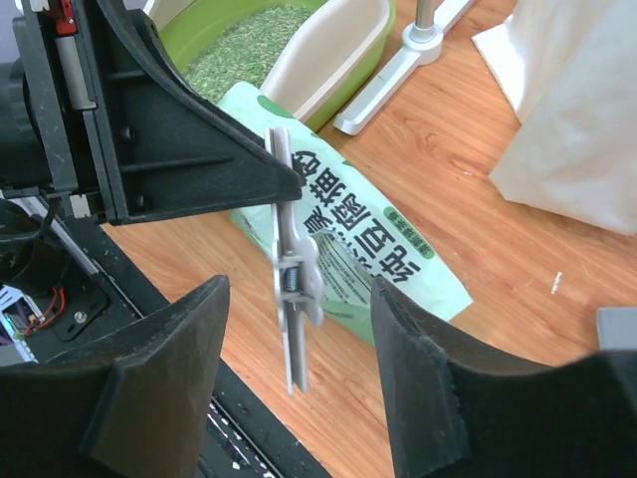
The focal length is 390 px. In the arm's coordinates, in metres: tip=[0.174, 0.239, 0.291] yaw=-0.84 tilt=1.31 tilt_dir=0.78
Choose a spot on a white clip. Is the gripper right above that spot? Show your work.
White clip: pixel (295, 253)
Spot straight below the gripper: (316, 314)
Error right in the image ≈ -0.009 m
Error up in the image ≈ 0.027 m
Image right, in the arm's axes = (cos(yaw), sin(yaw)) = (cos(-0.84), sin(-0.84)) = (0.667, -0.745)
Image up, in the arm's axes = (-sin(yaw), cos(yaw)) = (0.745, 0.667)
Move = error right * image right + error up * image up = -0.009 * (0.667, -0.745) + 0.027 * (0.745, 0.667) = (0.014, 0.025) m
New position = tip + move = (0.174, 0.239) + (0.014, 0.025) = (0.188, 0.264) m
Distance to move = sqrt(0.014^2 + 0.025^2) = 0.029 m
Lined up (within 0.02 m)? 0.029 >= 0.02, so no
